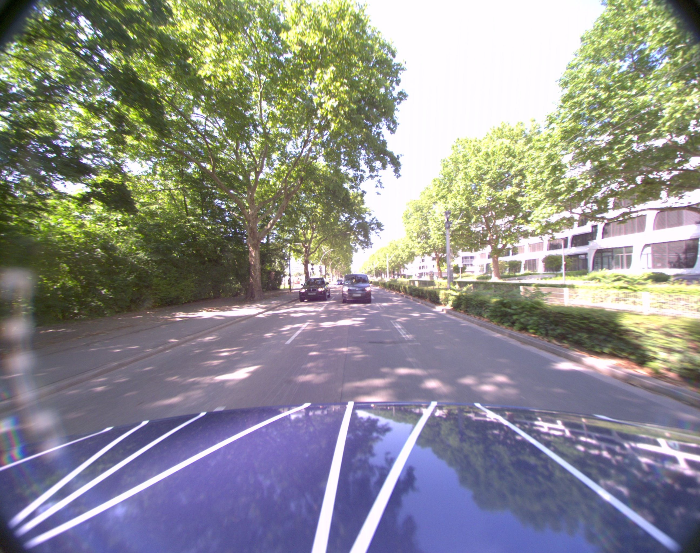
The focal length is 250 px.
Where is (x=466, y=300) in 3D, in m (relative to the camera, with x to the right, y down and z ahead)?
(4.52, 0.83, 9.63)

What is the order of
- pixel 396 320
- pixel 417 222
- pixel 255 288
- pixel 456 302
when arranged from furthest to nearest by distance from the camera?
pixel 417 222
pixel 255 288
pixel 456 302
pixel 396 320

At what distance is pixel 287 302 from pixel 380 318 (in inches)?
367

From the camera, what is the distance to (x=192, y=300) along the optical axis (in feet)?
53.8

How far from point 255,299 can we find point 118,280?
7.70 metres

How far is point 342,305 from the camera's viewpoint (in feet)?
48.3

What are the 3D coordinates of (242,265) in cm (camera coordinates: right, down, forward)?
(-1029, -133, 2319)

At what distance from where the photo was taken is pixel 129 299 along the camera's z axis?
11.9 meters

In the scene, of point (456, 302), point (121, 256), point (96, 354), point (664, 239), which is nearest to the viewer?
point (96, 354)

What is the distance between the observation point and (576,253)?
44.9 metres

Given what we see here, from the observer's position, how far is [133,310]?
1208 centimetres

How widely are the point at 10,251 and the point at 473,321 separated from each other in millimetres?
14679

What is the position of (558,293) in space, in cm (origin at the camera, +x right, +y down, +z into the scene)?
(1148, 79, 1367)

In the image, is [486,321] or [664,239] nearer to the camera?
[486,321]

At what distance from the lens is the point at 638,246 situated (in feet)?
98.7

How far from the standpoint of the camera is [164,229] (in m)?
15.1

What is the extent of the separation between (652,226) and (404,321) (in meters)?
39.4

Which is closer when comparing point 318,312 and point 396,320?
point 396,320

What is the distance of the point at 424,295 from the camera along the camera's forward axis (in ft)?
49.8

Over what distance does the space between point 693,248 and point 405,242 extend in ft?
151

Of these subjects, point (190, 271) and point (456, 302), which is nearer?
point (456, 302)

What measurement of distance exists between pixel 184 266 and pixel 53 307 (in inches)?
281

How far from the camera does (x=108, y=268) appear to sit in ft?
38.7
